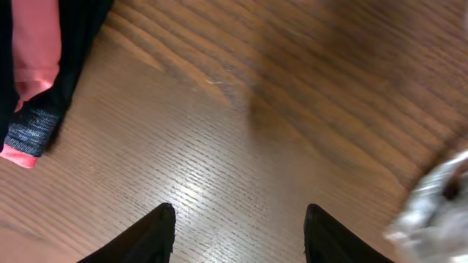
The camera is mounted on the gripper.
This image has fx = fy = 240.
**How far sideways must you move the gripper to be aligned with the fabric @ (36, 18), in inches? Just the number. Use signs: + is left.**
4.6

